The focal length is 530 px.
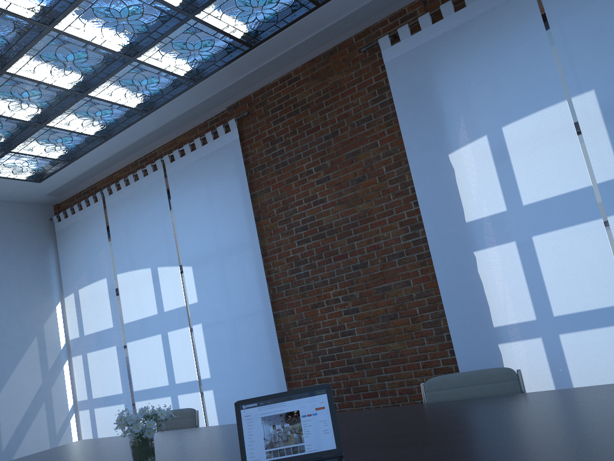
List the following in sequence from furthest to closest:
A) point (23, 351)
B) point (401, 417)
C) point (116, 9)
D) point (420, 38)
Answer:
point (23, 351) → point (420, 38) → point (116, 9) → point (401, 417)

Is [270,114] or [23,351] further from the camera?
[23,351]

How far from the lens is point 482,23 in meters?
4.32

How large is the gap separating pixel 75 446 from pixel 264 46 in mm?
3833

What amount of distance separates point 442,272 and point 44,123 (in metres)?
4.33

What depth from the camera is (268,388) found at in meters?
5.53

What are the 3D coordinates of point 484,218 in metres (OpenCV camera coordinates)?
(1.43, -0.27, 4.28)

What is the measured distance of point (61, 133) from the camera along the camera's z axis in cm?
589

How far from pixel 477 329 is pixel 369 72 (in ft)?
8.33

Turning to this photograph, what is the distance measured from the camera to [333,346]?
5.18 metres

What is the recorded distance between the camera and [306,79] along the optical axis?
17.8 ft

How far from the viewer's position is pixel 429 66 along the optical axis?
458 centimetres

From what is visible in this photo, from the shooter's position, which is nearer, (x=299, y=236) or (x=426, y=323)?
(x=426, y=323)

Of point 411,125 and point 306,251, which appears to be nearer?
point 411,125

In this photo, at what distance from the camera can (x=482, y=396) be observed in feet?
9.33

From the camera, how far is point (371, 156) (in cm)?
497

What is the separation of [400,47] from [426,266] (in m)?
1.97

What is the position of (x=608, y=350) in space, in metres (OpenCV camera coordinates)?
(2.14, 0.70, 3.77)

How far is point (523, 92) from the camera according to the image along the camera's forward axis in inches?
163

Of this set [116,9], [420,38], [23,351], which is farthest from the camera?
[23,351]

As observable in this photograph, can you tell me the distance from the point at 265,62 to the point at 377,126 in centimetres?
132

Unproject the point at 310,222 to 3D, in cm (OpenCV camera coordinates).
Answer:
(4, -29, 535)

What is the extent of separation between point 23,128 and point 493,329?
507 cm
